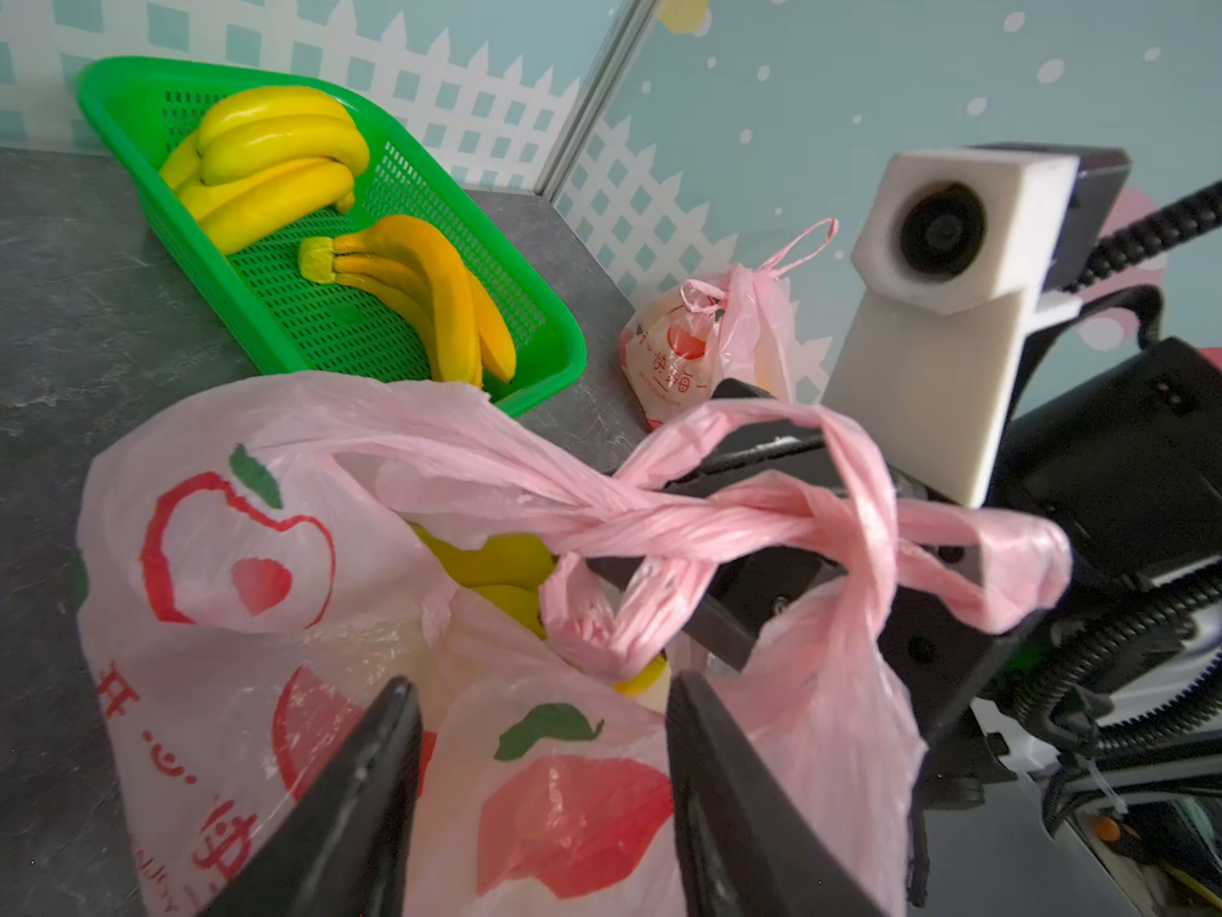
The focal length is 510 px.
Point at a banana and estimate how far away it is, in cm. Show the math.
Location: (271, 141)
Edges: (202, 154), (365, 142)
Size in pixels = √((365 − 202)² + (154 − 142)²) = 163 px
Real size ≈ 13.4 cm
Depth = focal length × real size / size in pixels = 510 × 13.4 / 163 = 41.9 cm
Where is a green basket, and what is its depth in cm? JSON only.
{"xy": [358, 341], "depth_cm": 46.5}
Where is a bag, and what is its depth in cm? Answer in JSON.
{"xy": [271, 594], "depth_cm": 13.2}
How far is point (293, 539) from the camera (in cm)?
12.8
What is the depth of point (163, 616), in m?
0.127
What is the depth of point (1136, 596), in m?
0.165
